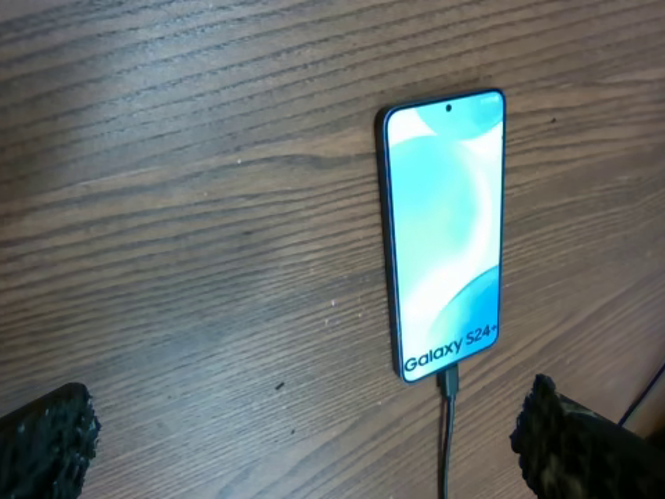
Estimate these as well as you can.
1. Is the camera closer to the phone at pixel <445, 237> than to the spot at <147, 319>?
No
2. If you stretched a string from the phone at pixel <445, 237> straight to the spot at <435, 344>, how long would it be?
0.066 m
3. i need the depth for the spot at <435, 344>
0.266 m
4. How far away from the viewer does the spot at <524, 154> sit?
0.265 m
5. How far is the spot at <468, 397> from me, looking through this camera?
0.310 m
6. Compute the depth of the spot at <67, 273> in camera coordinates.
0.168 m
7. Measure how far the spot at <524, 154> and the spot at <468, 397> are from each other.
0.163 m
